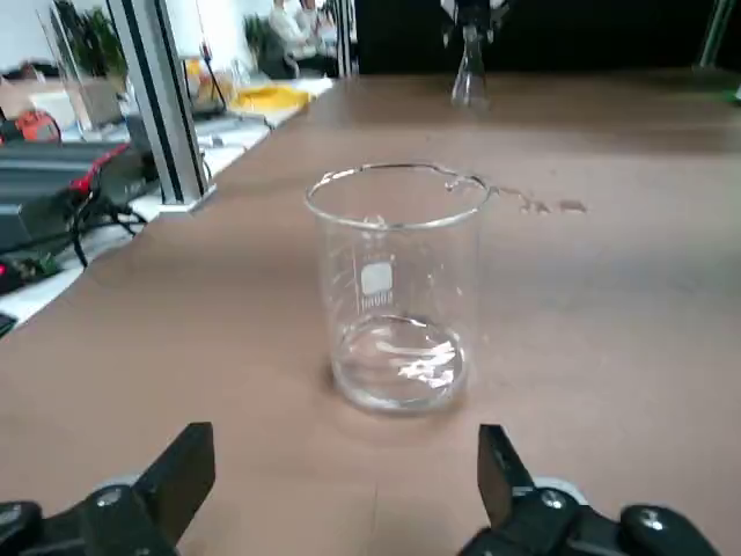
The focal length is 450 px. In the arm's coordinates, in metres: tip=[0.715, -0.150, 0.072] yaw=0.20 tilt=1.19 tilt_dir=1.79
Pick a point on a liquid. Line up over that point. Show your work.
Liquid: at (397, 364)
Spot straight below the gripper: (366, 550)
Offset right in the image ~ 0.018 m
Offset up in the image ~ 0.114 m
Image right, in the arm's axes = (cos(yaw), sin(yaw)) = (cos(0.20), sin(0.20)) = (0.980, 0.199)
Image up, in the arm's axes = (-sin(yaw), cos(yaw)) = (-0.199, 0.980)
Move = offset right * image right + offset up * image up = 0.018 * (0.980, 0.199) + 0.114 * (-0.199, 0.980) = (-0.005, 0.115) m
Target = tip + move = (0.715, -0.150) + (-0.005, 0.115) = (0.710, -0.035) m
Distance to move = sqrt((-0.005)**2 + 0.115**2) = 0.115 m
Lined up already (within 0.02 m)? 0.115 >= 0.02, so no
